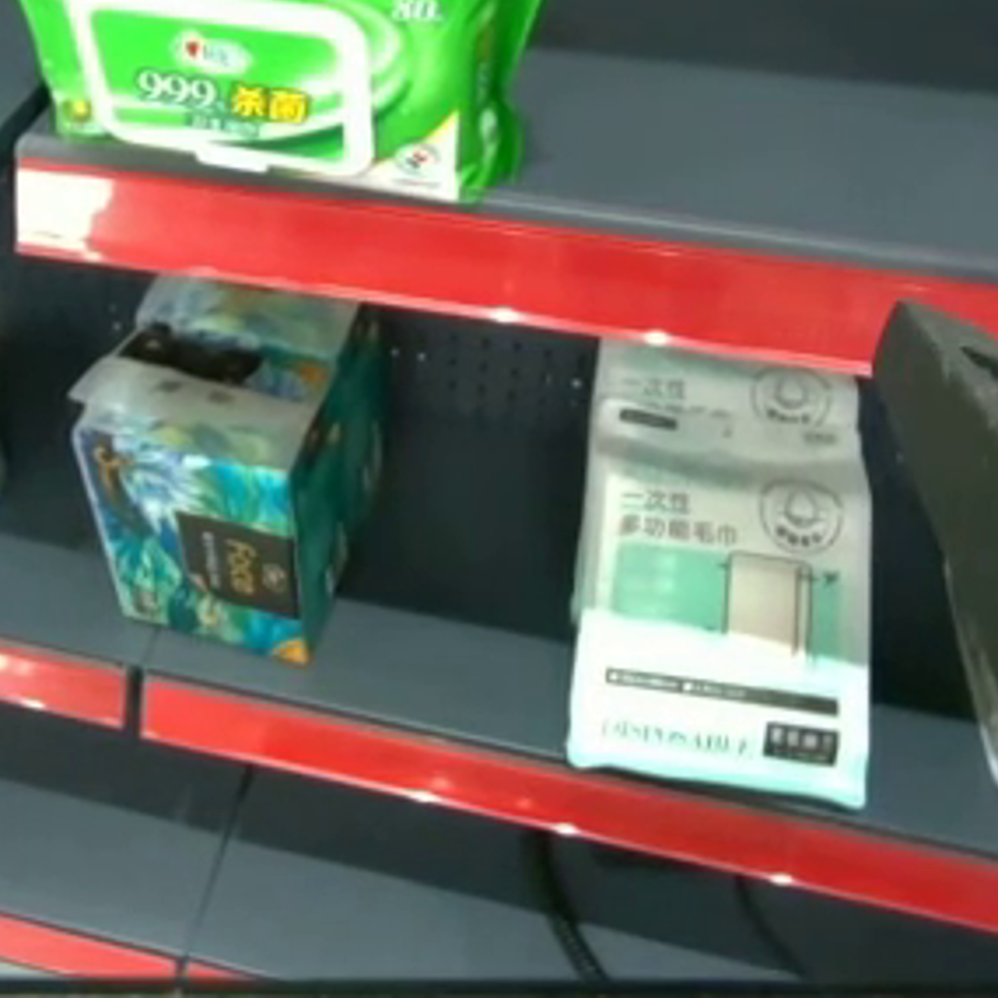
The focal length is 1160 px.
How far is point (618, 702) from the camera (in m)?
0.684
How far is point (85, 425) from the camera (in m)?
0.644
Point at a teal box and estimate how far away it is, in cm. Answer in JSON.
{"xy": [232, 491], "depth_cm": 64.0}
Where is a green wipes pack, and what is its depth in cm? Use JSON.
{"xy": [271, 19], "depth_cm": 39.5}
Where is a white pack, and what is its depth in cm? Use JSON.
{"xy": [726, 579], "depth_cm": 70.1}
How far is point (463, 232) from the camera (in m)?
0.445
